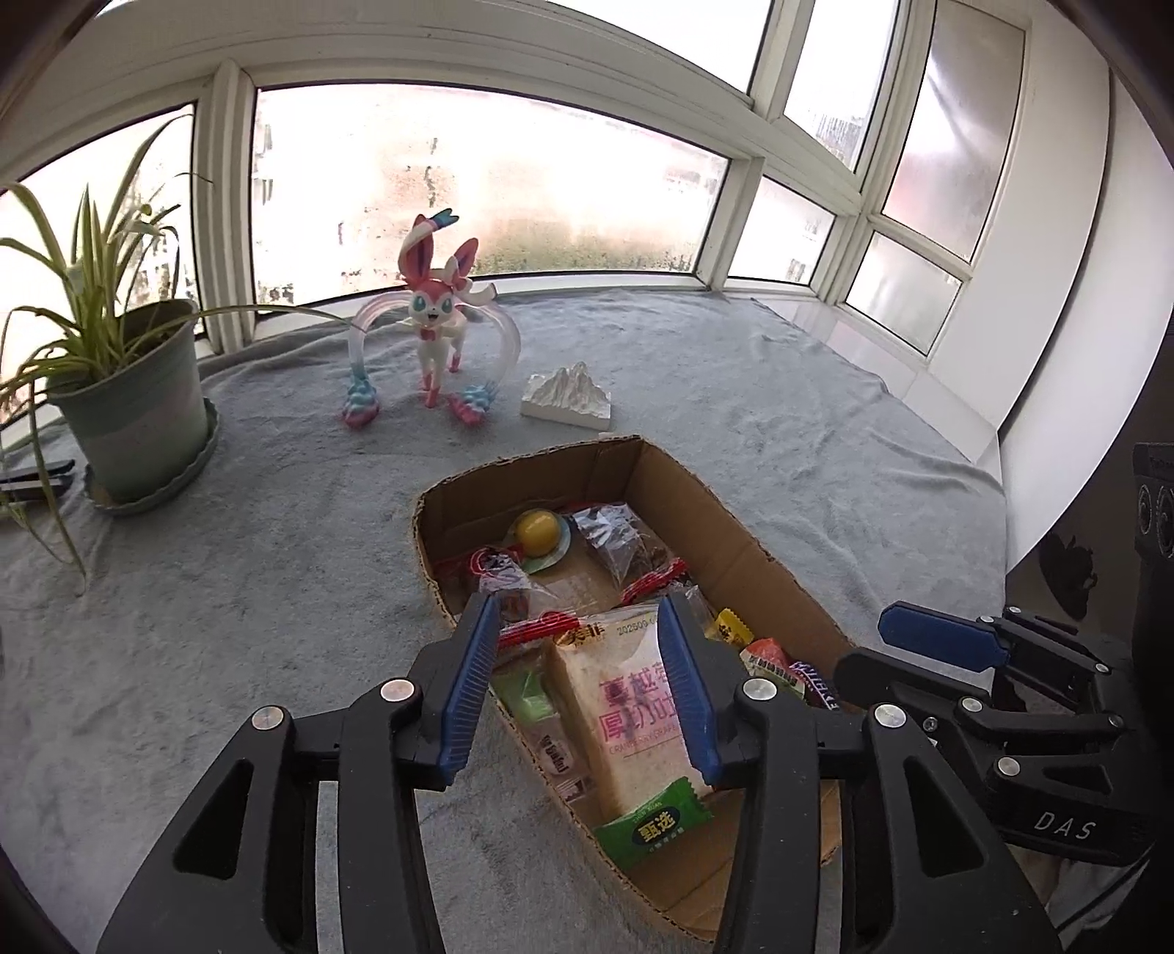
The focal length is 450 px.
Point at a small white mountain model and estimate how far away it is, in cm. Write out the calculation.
Pixel: (564, 395)
Opposite edges: (527, 383), (610, 400)
Apparent size = sqrt((610 - 527)^2 + (400 - 383)^2) = 85 px
Real size ≈ 8.0 cm
Distance = focal length * real size / apparent size = 450 * 8.0 / 85 = 42.4 cm
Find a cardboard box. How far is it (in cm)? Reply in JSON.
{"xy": [462, 514], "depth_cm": 25.7}
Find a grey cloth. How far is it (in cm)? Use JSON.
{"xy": [275, 584], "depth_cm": 23.0}
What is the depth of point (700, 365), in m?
0.57
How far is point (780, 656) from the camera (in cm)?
20.9
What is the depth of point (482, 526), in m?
0.27
